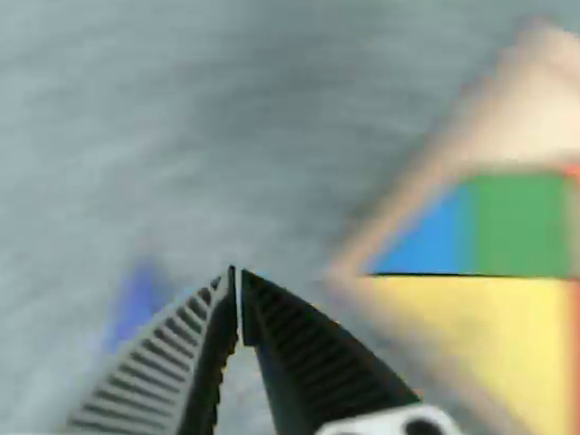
Q1. Give me the range from the camera to the spot at column 535, row 372. [m] Number only.
A1. 0.17

Q2. Is it more than 0.1 m from the camera to the spot at column 3, row 71?
A2. Yes

Q3. Please report the distance between the lens and the spot at column 131, row 1. [m] Number only.
A3. 0.18

